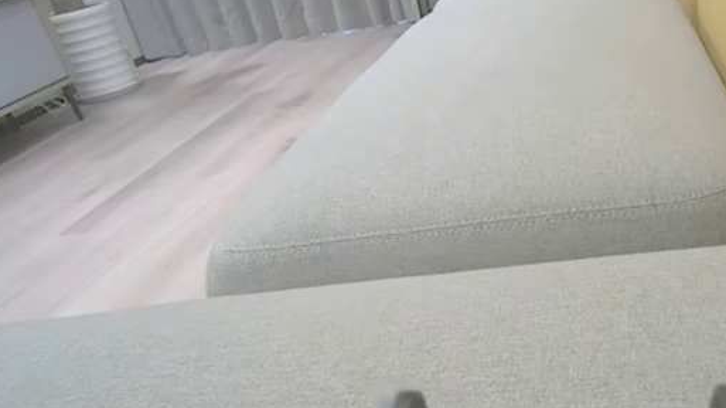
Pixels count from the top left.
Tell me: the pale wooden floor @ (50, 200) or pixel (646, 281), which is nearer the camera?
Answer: Pixel (646, 281) is closest.
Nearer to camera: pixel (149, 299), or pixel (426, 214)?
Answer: Closer: pixel (426, 214)
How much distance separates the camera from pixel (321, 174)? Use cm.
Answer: It's 76.6cm away.
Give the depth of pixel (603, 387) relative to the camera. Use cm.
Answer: Approximately 29.7cm.
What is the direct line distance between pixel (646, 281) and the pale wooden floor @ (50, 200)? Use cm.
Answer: approx 223.8cm
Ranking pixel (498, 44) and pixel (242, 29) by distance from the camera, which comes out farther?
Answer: Farther: pixel (242, 29)
